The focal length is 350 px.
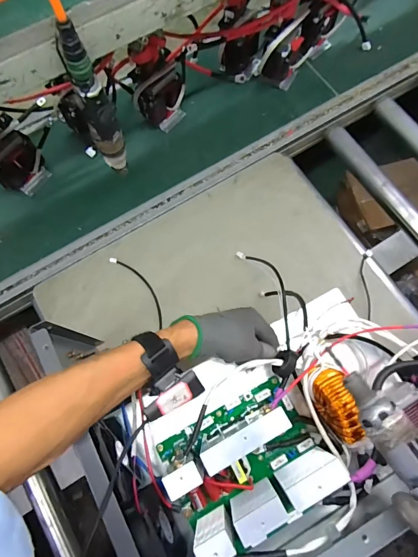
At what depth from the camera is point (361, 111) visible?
2.702ft

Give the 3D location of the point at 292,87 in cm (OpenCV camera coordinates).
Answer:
(19.5, -44.7, 81.1)

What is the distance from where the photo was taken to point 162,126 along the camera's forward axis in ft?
2.577

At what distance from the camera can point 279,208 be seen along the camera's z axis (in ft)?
2.354

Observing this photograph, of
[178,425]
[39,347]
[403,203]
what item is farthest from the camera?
[403,203]

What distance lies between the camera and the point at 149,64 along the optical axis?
0.675m

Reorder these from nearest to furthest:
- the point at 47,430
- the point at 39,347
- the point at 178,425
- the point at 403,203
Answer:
the point at 47,430
the point at 39,347
the point at 178,425
the point at 403,203

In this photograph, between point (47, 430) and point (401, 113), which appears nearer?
point (47, 430)

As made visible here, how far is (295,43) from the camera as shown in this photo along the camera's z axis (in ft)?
2.435

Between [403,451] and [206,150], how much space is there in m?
0.670

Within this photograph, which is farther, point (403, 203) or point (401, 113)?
point (401, 113)

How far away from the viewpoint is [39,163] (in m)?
0.715

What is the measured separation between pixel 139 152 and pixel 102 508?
0.661m

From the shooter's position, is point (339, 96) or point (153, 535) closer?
point (153, 535)

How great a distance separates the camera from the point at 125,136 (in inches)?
30.56

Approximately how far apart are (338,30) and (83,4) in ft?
2.325

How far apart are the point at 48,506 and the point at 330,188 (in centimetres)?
136.0

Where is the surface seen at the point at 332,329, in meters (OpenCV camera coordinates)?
(0.172, 0.071, 0.480)

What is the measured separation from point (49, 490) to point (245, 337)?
19.24 inches

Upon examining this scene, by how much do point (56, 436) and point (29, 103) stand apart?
24.54 inches

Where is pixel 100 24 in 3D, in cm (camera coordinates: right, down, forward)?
(-11.9, -27.9, 38.0)

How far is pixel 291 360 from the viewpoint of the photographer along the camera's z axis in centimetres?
43.6

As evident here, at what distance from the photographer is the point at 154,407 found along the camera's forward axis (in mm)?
375
